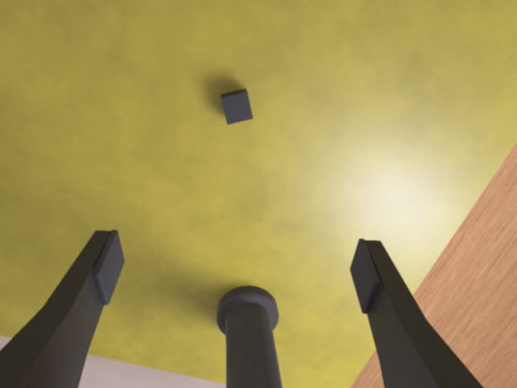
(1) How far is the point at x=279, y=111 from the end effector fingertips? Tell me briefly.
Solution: Around 12.4 in to the point at x=279, y=111.
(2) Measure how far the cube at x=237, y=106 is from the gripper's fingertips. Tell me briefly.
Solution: The fingertips are 11.1 in from the cube at x=237, y=106.
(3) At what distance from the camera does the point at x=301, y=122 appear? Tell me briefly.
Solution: Close to 17.0 in.
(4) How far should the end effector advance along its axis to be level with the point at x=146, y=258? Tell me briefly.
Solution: Looks like 9.8 in.
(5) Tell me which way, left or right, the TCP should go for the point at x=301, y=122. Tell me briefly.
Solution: I'd say right.
